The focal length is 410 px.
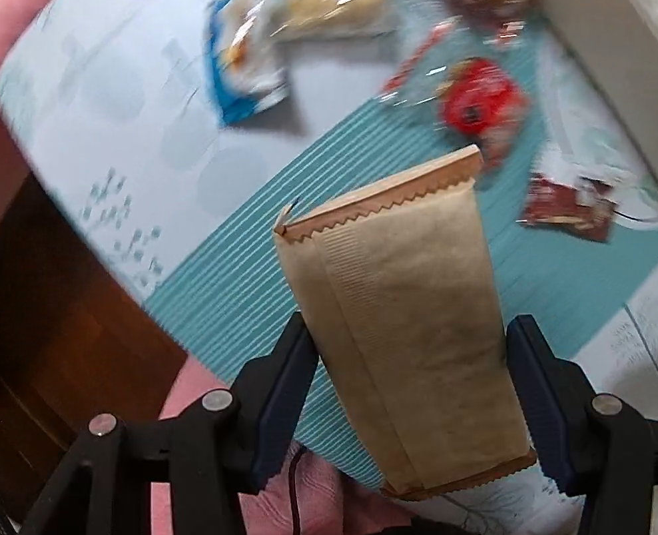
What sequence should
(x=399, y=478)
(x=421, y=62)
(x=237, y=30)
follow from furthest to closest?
(x=421, y=62) > (x=237, y=30) > (x=399, y=478)

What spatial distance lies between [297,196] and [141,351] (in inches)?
36.50

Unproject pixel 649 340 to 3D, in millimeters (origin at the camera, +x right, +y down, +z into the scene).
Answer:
(265, 72, 268)

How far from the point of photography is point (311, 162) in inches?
8.73

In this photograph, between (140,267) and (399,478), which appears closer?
(399,478)

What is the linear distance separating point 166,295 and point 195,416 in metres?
0.18

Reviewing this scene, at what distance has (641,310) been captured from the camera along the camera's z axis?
0.850 ft

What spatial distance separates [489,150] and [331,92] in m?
0.09

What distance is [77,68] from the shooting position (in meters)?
0.20

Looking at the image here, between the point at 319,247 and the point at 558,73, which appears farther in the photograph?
the point at 558,73

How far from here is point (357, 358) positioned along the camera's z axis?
4.53 inches

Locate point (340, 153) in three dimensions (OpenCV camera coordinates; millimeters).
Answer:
(6, -62, 221)

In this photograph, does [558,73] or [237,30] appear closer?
[237,30]

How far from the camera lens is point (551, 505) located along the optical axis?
0.31m

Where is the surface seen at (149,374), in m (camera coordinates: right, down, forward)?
(-0.485, 0.288, 0.997)

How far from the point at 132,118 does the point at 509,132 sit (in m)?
0.21

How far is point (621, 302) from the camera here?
0.26 meters

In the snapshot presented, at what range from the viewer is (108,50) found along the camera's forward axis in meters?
0.20

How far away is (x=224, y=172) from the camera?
221mm

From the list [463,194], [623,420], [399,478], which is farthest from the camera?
[399,478]

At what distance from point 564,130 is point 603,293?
0.13 metres

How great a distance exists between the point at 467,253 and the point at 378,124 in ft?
0.45

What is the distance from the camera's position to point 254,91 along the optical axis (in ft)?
0.59
